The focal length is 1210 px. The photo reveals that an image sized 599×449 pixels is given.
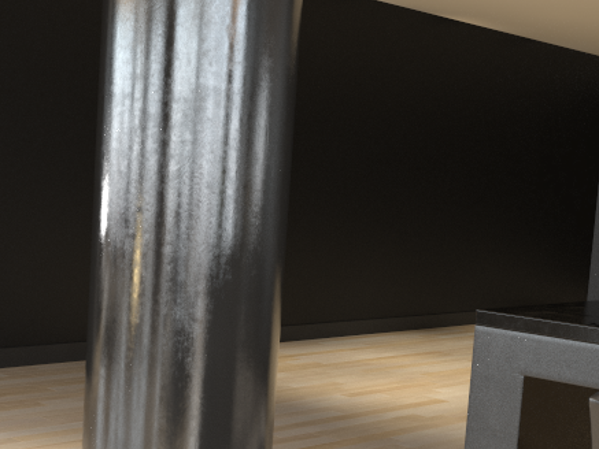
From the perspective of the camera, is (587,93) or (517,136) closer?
(517,136)

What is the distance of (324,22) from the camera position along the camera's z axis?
31.0 feet

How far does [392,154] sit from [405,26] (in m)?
1.05

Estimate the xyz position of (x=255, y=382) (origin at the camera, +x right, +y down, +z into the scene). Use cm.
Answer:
(-13, 45, 343)

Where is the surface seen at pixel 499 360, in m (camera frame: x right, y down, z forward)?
(0.41, 0.28, 2.48)

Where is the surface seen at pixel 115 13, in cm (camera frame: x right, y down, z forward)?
(-50, -58, 339)

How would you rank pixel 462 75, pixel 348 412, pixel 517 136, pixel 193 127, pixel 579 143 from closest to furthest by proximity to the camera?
1. pixel 193 127
2. pixel 348 412
3. pixel 462 75
4. pixel 517 136
5. pixel 579 143

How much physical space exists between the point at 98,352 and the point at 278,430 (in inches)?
112

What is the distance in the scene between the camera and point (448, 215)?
1097 centimetres

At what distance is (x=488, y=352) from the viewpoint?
98.2 inches

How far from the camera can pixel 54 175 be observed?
25.0 ft

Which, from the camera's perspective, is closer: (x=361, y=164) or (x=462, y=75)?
(x=361, y=164)

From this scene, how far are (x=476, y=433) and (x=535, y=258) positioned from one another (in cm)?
991

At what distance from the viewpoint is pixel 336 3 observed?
9548 millimetres

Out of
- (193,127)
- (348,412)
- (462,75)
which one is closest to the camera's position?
(193,127)

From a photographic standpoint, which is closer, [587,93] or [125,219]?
[125,219]

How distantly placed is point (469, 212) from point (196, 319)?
8.18 meters

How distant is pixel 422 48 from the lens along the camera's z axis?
10452mm

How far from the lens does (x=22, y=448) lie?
5.41 meters

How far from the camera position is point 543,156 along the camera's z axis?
39.9 ft

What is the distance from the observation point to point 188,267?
326 cm

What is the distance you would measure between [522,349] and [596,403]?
27cm

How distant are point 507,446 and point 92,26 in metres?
5.84
